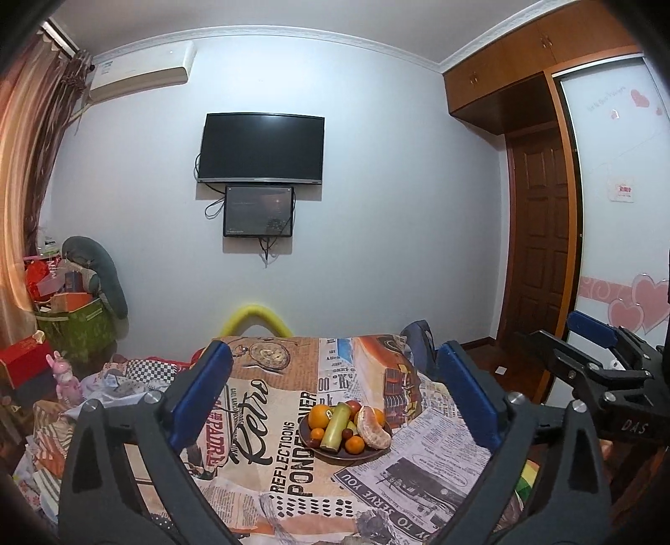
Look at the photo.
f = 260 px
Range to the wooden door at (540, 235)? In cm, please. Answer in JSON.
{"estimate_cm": 157.8}
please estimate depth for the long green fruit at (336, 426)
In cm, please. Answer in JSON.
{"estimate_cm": 42.8}
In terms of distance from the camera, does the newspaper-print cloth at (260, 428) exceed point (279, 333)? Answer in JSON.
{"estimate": false}
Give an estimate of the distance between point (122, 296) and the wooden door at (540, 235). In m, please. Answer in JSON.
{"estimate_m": 3.004}
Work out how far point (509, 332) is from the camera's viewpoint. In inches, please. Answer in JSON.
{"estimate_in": 74.4}
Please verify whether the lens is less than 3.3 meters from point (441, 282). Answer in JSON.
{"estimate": true}
